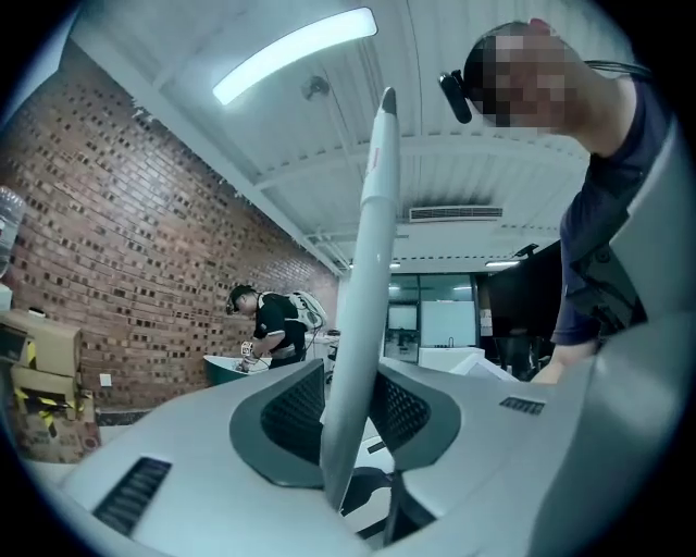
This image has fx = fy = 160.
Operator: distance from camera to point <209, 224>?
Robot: 1.28 m
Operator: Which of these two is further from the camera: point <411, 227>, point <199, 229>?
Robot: point <411, 227>
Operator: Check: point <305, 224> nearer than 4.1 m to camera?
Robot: yes
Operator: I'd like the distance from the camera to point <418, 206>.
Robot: 2.24 m
